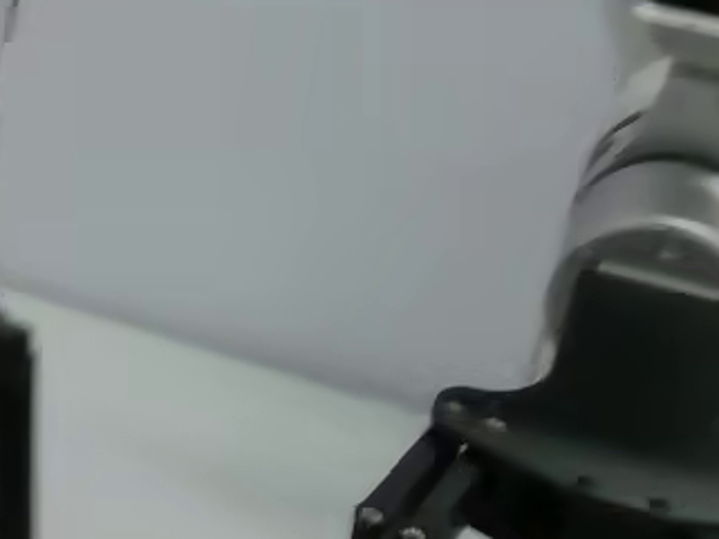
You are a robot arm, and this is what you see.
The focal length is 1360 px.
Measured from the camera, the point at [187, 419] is 74.4 centimeters away.
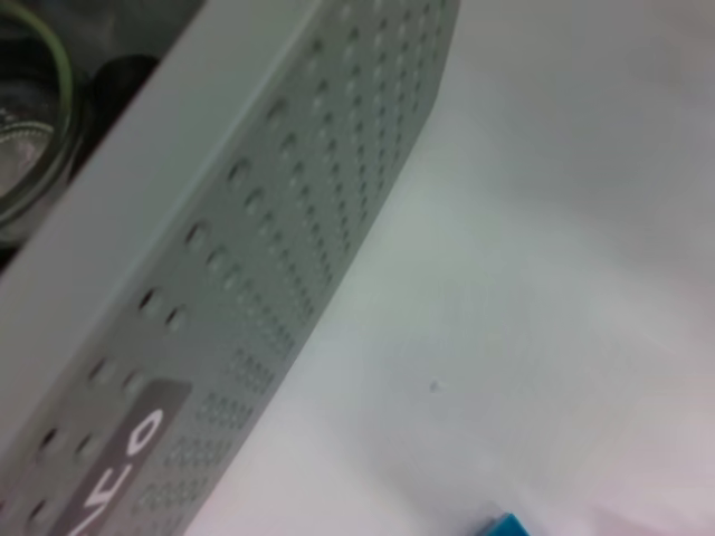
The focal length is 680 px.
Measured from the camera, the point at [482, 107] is 23.3 centimeters away.
